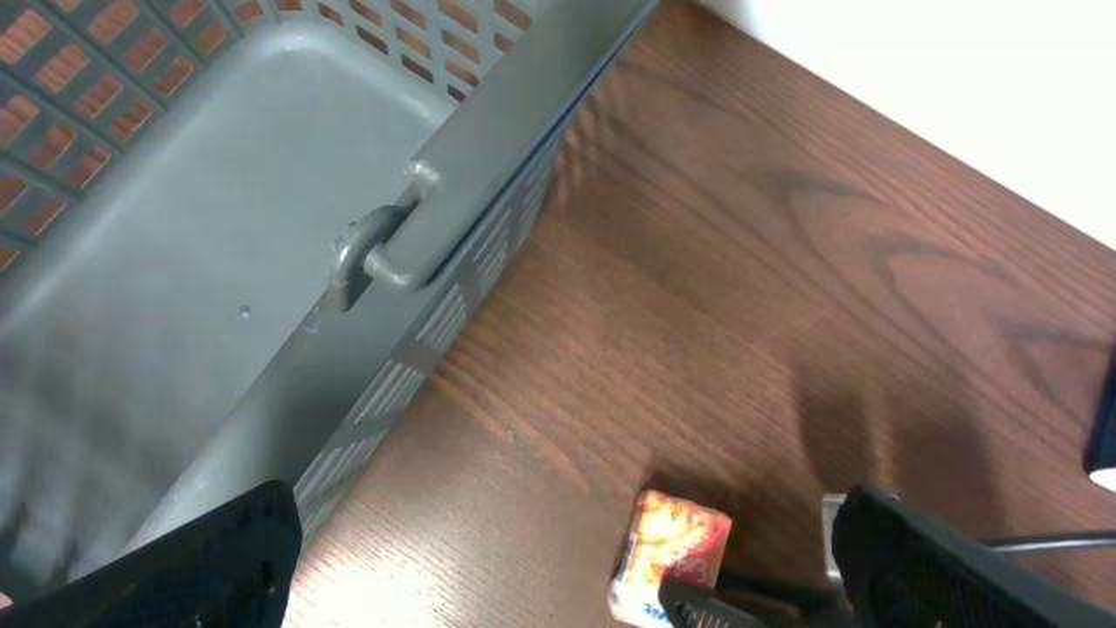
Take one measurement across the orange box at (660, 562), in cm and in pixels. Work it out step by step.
Real size ≈ 5.4 cm
Opposite edges: (625, 551), (714, 581)
Apparent size = √((714 - 625)² + (581 - 551)²) = 94 px
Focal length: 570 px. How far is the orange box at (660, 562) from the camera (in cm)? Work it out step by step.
Distance from the camera = focal length × real size / apparent size = 570 × 5.4 / 94 = 32.7 cm
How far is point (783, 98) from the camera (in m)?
0.424
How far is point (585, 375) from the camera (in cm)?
37.5
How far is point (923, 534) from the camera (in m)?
0.075
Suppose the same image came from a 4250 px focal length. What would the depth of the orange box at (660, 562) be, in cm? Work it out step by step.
Distance from the camera = focal length × real size / apparent size = 4250 × 5.4 / 94 = 244.1 cm
